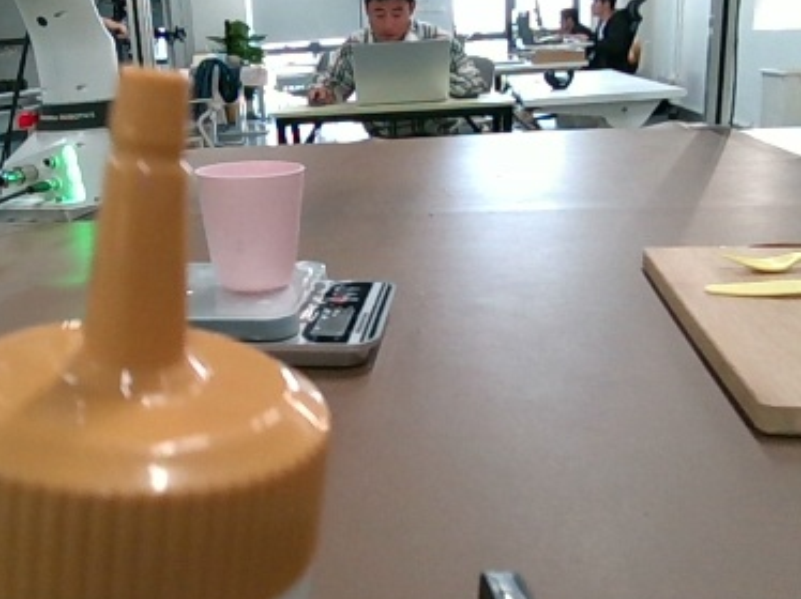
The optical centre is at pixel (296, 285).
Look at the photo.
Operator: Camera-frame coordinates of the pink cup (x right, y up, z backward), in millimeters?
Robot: (-30, 58, -549)
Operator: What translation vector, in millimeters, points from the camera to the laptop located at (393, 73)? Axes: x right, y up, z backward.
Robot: (319, 708, -2759)
